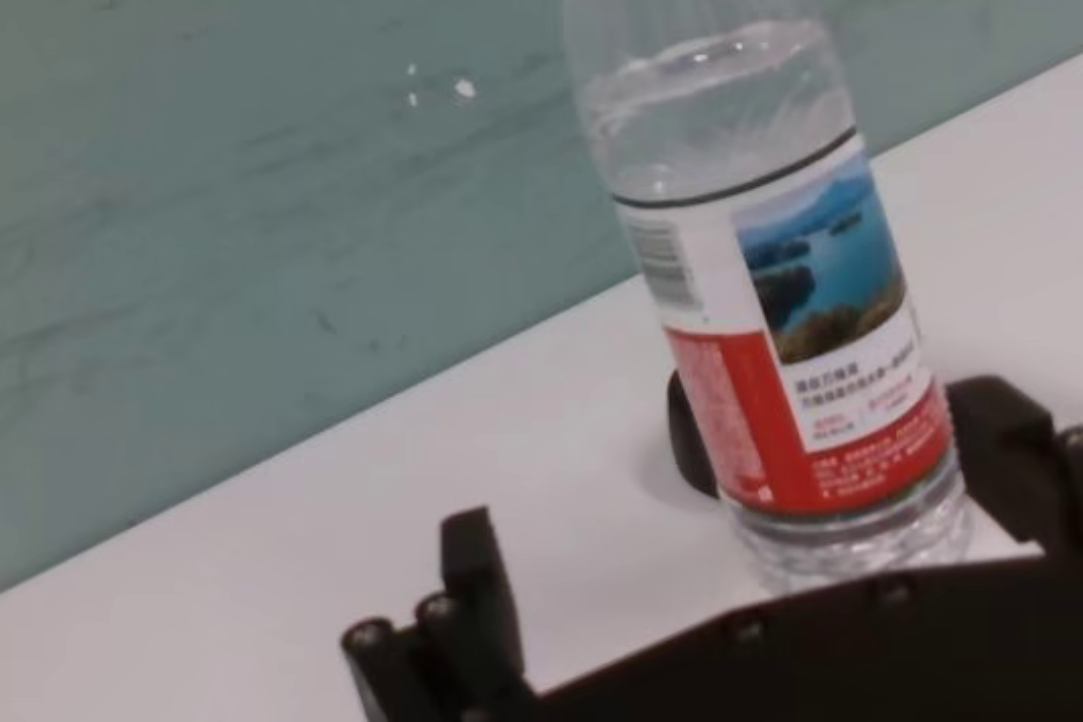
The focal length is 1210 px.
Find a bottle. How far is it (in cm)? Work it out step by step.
Pixel: (714, 106)
Edge pixels: (618, 214), (855, 130)
Span in pixels = √((855 − 618)² + (214 − 130)²) = 251 px
True span ≈ 5.9 cm
Distance from the camera = focal length × true span / span in pixels = 1210 × 5.9 / 251 = 28.4 cm
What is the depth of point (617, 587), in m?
0.38
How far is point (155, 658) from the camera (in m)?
0.44
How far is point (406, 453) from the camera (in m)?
0.52
